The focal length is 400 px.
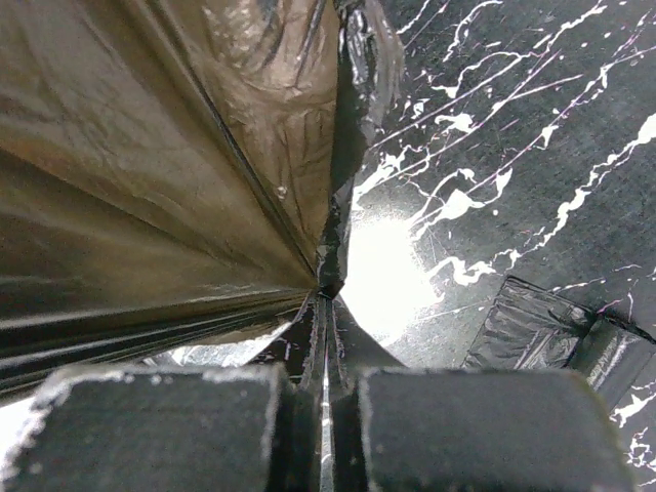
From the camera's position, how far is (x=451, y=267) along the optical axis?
253 mm

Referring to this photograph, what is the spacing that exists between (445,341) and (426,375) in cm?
24.4

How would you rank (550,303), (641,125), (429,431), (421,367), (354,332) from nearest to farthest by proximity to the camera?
(429,431) → (354,332) → (641,125) → (550,303) → (421,367)

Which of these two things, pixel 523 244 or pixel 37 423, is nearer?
pixel 37 423

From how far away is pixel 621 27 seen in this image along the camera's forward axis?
202 mm

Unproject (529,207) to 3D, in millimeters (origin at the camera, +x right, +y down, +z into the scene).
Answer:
(115, -25, 232)

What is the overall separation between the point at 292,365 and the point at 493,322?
0.203 meters

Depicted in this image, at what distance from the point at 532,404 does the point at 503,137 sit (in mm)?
225

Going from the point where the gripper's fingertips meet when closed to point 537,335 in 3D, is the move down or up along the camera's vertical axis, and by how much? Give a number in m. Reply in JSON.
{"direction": "down", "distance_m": 0.033}

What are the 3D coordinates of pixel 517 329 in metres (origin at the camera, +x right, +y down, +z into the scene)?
(0.115, 0.049, 0.248)

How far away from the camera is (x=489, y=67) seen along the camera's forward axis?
224 millimetres

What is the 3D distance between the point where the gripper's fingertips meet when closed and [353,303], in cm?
13.2

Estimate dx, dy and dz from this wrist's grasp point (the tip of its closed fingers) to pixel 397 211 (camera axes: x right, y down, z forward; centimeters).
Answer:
(4.3, -4.4, 10.7)

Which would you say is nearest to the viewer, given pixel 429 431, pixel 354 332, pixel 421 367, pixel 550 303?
pixel 429 431

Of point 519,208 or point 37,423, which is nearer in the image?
point 37,423

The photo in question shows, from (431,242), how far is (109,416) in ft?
0.777

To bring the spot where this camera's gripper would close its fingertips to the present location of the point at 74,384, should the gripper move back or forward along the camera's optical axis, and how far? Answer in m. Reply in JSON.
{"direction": "back", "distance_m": 0.115}

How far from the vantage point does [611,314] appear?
0.230 metres

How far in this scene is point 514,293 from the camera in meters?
0.244

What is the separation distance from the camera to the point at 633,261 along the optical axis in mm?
221

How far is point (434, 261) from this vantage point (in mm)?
256

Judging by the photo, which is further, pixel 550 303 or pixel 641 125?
pixel 550 303

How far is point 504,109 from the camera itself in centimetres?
22.6

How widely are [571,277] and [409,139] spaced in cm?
12.5

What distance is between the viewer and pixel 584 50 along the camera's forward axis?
20.8cm

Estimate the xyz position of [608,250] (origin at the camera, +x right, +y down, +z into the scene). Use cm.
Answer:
(15.6, 0.0, 22.4)

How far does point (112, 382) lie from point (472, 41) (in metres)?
0.249
